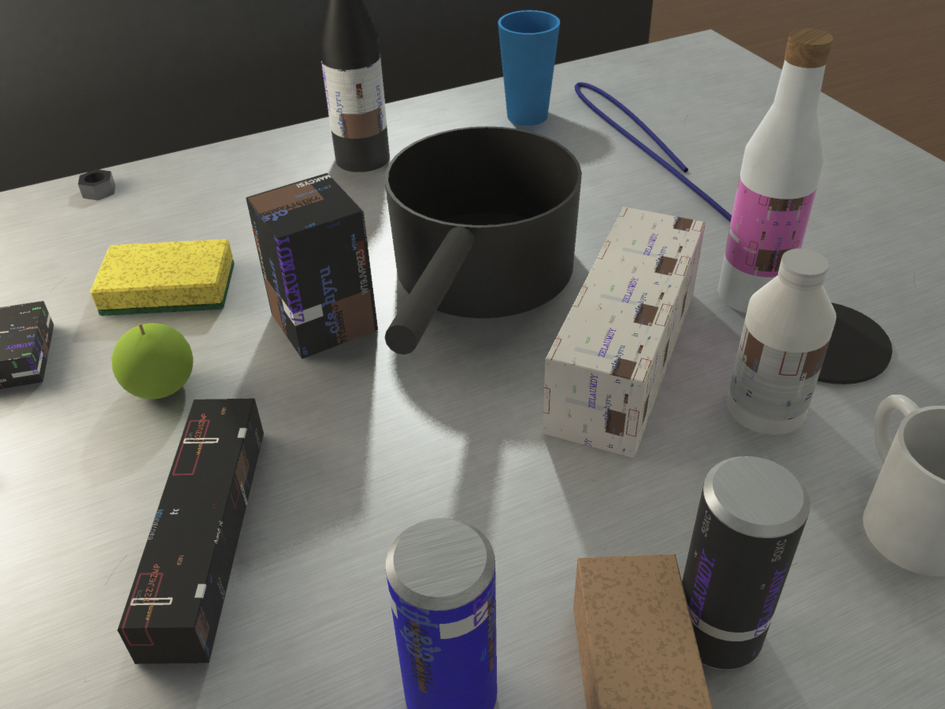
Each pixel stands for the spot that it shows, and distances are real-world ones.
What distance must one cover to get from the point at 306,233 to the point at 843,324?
44.8 cm

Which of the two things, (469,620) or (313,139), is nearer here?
(469,620)

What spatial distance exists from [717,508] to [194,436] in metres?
0.364

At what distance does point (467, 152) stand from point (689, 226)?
0.232m

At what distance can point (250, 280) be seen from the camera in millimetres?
830

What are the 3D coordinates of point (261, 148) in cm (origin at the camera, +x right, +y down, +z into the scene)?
(-23.9, -23.2, 101.7)

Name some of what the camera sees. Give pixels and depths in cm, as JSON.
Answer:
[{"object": "box", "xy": [622, 332], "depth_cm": 64.3}]

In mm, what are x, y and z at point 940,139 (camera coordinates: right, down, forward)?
(1339, -616, 2578)

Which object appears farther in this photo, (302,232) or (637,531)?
(302,232)

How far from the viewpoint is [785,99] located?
0.665m

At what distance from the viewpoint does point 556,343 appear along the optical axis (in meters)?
0.636

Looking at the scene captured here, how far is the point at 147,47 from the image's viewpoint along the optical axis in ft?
3.565

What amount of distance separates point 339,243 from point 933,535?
456 millimetres

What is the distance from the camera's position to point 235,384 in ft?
2.379

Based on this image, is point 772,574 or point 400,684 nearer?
point 772,574

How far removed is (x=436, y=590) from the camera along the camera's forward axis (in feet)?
1.374

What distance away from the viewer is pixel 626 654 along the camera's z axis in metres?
0.480

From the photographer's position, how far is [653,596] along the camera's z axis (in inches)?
19.91
